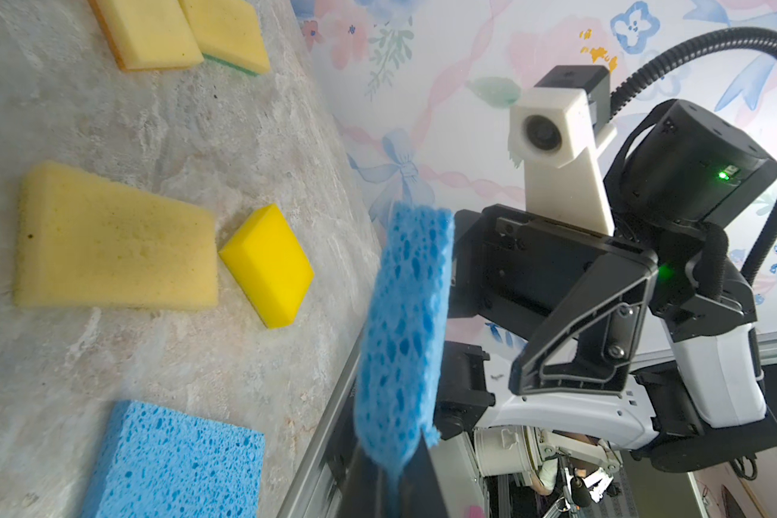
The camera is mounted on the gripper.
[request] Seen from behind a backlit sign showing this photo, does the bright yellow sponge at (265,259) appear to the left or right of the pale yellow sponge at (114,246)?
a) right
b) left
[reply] b) left
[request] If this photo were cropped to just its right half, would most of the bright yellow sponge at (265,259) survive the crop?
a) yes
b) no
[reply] b) no
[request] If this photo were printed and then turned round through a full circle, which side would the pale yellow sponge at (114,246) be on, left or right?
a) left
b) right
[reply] a) left
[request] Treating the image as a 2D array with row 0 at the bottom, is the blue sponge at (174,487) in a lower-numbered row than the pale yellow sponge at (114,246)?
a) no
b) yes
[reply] b) yes
